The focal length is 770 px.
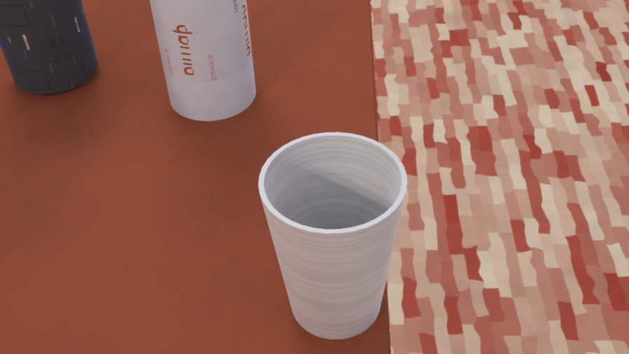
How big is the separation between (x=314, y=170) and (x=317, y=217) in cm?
3.7

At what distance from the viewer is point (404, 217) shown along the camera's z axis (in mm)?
1521

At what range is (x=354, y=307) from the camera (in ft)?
1.51

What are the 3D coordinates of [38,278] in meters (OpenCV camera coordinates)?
(-0.190, 0.070, 0.533)

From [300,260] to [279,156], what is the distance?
0.06 m

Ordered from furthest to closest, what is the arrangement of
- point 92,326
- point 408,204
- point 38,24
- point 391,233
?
point 408,204 → point 38,24 → point 92,326 → point 391,233

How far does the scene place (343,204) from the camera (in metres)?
0.49

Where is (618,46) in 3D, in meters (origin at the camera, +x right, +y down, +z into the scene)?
(0.760, -0.328, 1.934)

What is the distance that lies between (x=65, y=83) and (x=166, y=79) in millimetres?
99

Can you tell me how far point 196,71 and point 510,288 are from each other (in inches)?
36.45

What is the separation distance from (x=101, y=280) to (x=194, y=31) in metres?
0.20

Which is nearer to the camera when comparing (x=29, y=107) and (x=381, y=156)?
(x=381, y=156)

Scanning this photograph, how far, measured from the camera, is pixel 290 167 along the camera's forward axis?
46.4cm

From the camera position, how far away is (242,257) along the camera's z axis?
1.772 feet

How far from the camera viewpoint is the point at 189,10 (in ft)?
1.91

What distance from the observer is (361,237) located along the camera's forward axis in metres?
0.41

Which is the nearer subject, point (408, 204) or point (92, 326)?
point (92, 326)

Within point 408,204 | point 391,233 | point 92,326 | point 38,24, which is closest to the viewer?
point 391,233

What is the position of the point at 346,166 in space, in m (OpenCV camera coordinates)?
(0.020, -0.007, 0.474)

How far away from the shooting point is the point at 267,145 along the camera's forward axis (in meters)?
0.63

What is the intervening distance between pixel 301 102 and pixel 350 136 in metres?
0.21

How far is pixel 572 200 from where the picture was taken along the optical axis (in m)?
1.54

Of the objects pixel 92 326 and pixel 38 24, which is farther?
pixel 38 24
